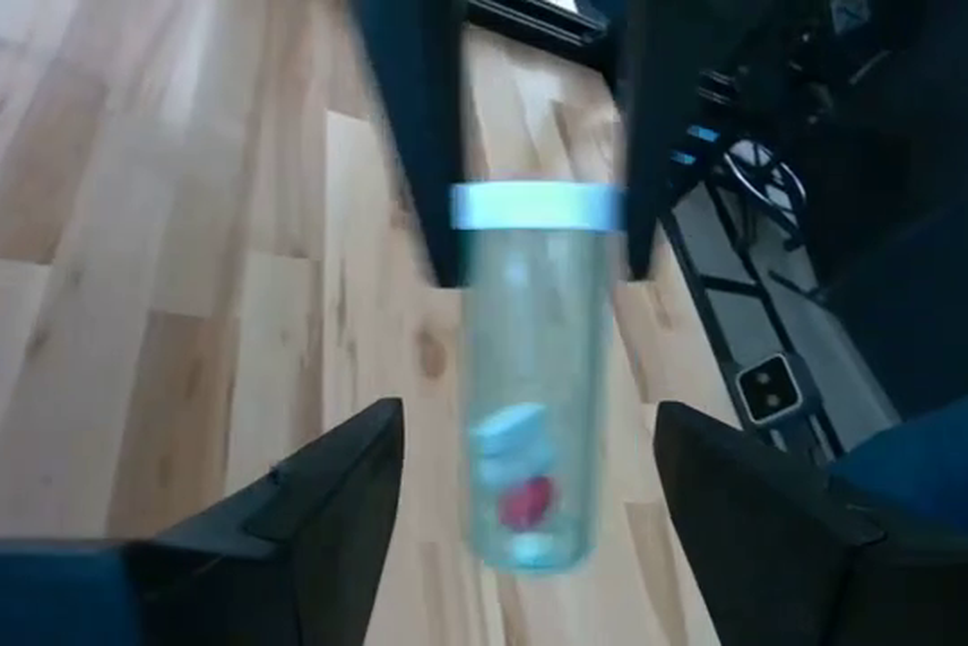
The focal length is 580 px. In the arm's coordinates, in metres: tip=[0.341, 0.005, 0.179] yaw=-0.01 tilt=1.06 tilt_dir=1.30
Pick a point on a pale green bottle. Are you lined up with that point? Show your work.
Pale green bottle: pixel (535, 388)
Where the gripper would land if lowered straight down: (541, 429)
Offset right in the image ~ -0.009 m
Offset up in the image ~ -0.002 m
Image right, in the arm's axes = (cos(yaw), sin(yaw)) = (cos(-0.01), sin(-0.01)) = (1.000, -0.010)
Image up, in the arm's axes = (-sin(yaw), cos(yaw)) = (0.010, 1.000)
Move = offset right * image right + offset up * image up = -0.009 * (1.000, -0.010) + (-0.002) * (0.010, 1.000) = (-0.009, -0.002) m
Goal = tip + move = (0.341, 0.005) + (-0.009, -0.002) = (0.332, 0.003) m
Distance to move = sqrt((-0.009)**2 + (-0.002)**2) = 0.009 m
Lined up (within 0.02 m)? 0.009 < 0.02, so yes
